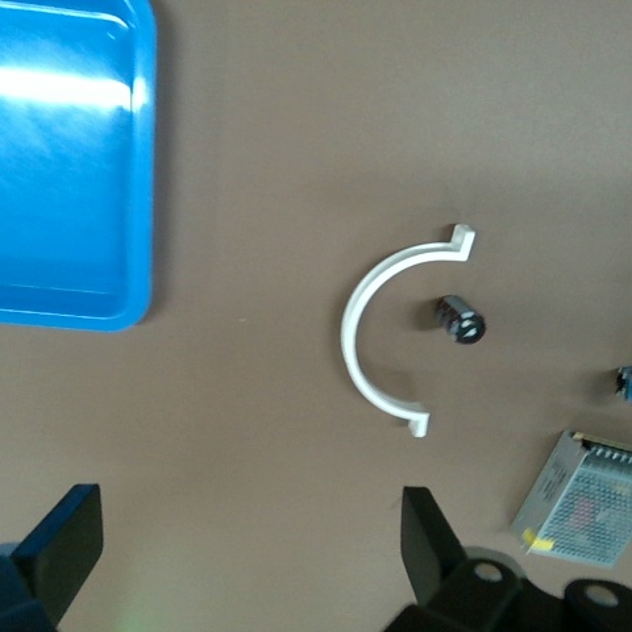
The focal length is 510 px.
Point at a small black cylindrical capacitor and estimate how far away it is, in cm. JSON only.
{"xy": [458, 319], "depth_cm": 41.7}
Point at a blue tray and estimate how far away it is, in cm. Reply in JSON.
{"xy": [5, 112], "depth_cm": 39.1}
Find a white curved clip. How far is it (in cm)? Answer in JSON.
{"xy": [456, 250], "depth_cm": 42.3}
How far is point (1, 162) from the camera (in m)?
0.40
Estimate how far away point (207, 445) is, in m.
0.50
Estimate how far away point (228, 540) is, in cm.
54.3
